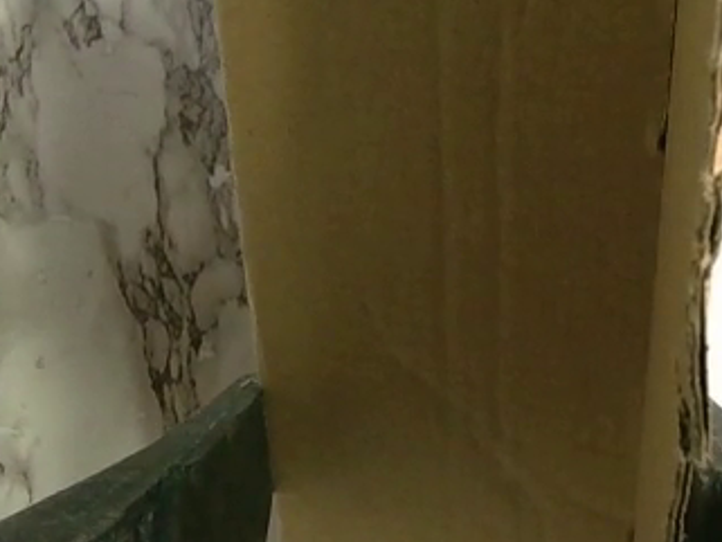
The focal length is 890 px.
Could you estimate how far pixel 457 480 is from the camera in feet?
0.417

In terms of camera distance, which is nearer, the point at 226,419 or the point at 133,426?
the point at 226,419

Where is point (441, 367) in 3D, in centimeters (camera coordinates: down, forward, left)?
(1.3, 12.2, -1.1)

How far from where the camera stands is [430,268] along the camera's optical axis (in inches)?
4.63

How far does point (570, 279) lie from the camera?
11.2 cm

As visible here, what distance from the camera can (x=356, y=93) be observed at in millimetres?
113

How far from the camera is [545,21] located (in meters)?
0.102

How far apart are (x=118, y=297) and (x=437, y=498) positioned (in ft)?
0.511

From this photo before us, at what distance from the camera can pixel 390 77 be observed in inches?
4.36

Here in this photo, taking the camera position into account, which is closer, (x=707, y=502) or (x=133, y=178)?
(x=707, y=502)

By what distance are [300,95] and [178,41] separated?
185 millimetres

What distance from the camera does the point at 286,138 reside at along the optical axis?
11.7cm

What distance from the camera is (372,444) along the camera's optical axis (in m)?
0.130

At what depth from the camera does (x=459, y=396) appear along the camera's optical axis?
12.3 centimetres

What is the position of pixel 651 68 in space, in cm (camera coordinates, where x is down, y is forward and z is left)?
(-2.4, 10.0, -3.4)

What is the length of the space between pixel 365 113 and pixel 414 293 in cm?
2.5

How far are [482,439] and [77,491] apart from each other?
5.3 cm

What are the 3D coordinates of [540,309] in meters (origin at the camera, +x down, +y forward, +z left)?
(0.005, 0.114, -0.024)

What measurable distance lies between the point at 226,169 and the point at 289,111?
0.184m

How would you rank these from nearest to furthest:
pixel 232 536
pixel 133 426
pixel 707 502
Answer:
pixel 707 502 → pixel 232 536 → pixel 133 426

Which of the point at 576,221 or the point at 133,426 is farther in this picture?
the point at 133,426

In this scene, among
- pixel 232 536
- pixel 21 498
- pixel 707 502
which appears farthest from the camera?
pixel 21 498

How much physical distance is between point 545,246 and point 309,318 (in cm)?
3.5
